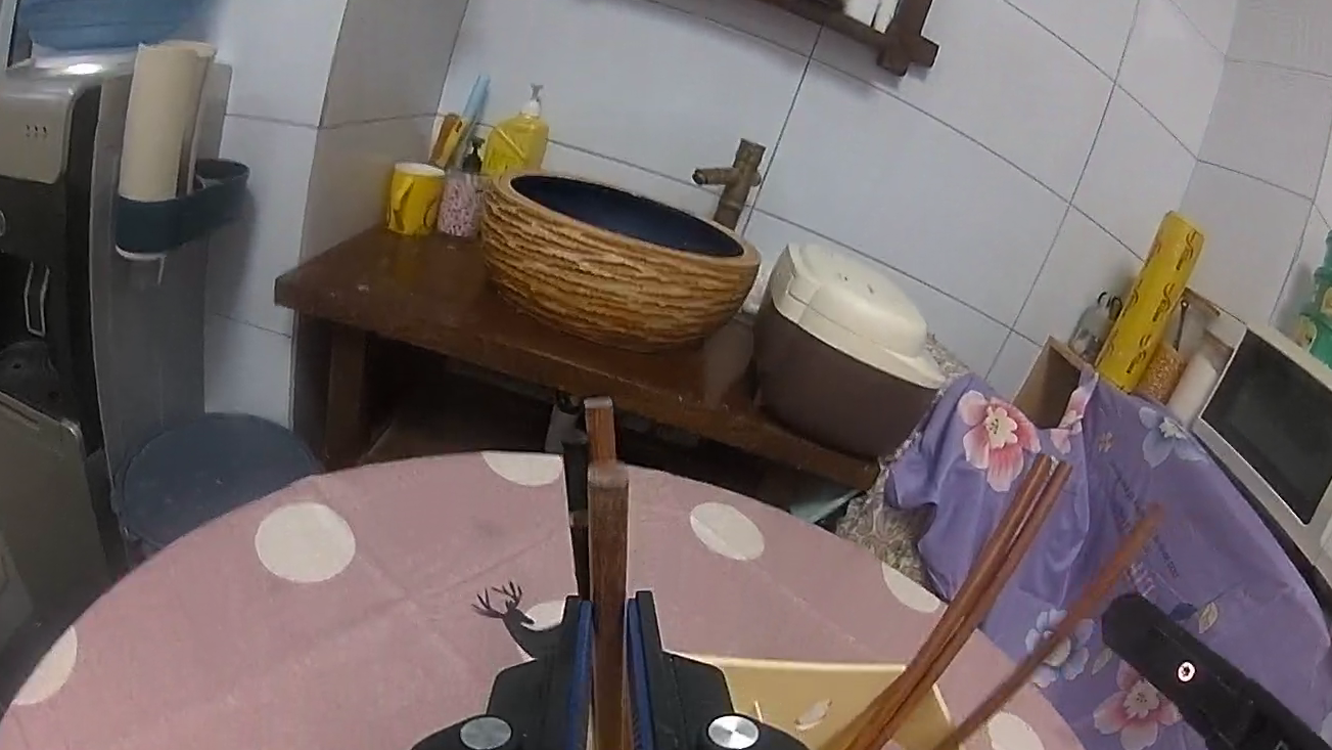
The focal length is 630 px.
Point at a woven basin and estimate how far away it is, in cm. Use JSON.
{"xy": [610, 266], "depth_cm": 67.9}
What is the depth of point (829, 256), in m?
0.754
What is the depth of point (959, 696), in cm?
42.7
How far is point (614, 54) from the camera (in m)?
0.908
